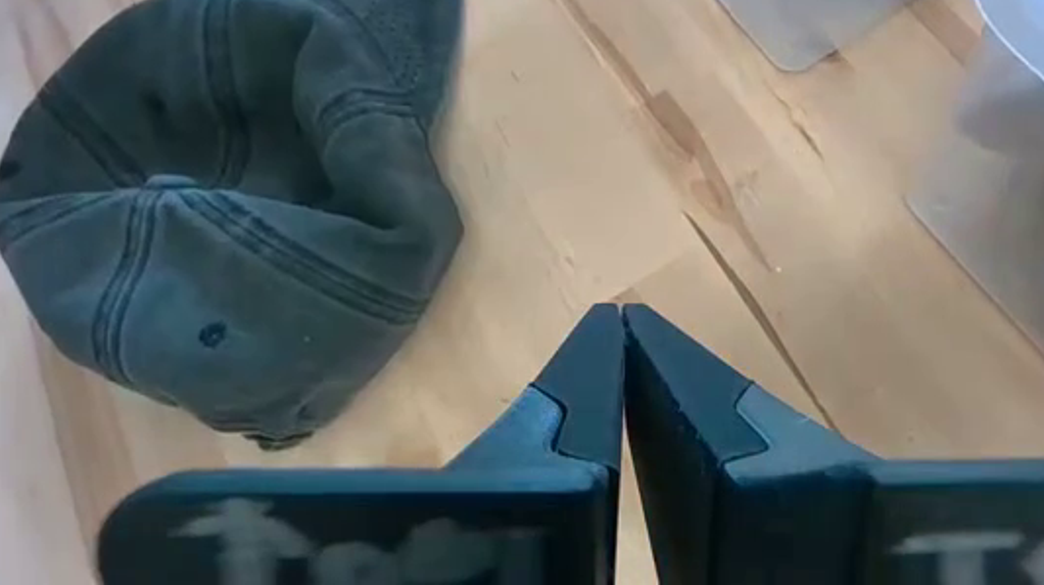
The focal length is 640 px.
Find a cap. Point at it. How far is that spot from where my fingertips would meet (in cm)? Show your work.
Where the fingertips would meet: at (633, 342), depth ~ 10.9 cm
Cap: at (222, 251), depth ~ 22.1 cm
Ahead = object depth - fingertip depth = 22.1 - 10.9 = 11.2 cm
Right of the fingertips ~ -13.2 cm
Down from the fingertips ~ -1.2 cm
Total distance = sqrt(ahead**2 + right**2 + down**2) = sqrt(11.2**2 + (-13.2)**2 + (-1.2)**2) = 17.4 cm
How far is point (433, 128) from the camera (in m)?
0.292
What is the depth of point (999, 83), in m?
0.239
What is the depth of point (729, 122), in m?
0.259
